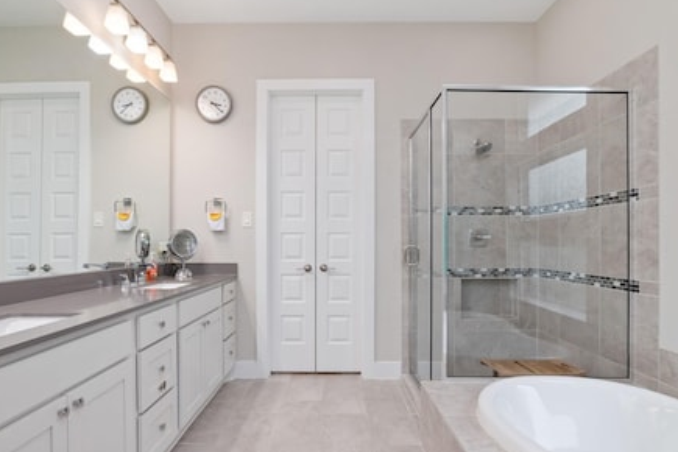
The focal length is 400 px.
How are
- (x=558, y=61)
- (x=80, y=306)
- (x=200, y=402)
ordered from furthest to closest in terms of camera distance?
(x=558, y=61), (x=200, y=402), (x=80, y=306)

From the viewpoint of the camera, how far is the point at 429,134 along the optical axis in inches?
107

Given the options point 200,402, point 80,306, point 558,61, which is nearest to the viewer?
point 80,306

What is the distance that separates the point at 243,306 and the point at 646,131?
2730mm

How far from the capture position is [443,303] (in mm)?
2453

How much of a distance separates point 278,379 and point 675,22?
3109 mm

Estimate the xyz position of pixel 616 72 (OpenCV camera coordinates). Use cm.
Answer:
(148, -82, 223)

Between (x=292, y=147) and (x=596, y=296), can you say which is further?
(x=292, y=147)

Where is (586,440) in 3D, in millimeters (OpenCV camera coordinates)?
(983, 857, 1567)

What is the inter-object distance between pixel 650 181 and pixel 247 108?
104 inches

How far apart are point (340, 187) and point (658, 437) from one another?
2.43 meters

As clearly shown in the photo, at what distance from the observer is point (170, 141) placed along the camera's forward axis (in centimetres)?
313

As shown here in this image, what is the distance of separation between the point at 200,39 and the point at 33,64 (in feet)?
5.31

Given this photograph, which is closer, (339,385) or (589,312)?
(589,312)

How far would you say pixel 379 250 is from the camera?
3148 mm

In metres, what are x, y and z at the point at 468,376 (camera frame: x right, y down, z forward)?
(0.75, 0.88, 2.29)

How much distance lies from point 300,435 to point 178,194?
202cm

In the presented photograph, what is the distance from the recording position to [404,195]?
10.4 feet

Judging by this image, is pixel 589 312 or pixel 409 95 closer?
pixel 589 312

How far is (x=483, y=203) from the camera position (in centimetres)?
271

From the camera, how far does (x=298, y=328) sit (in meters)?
3.23

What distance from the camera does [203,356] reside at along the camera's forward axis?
2.34m

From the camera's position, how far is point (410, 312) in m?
3.07
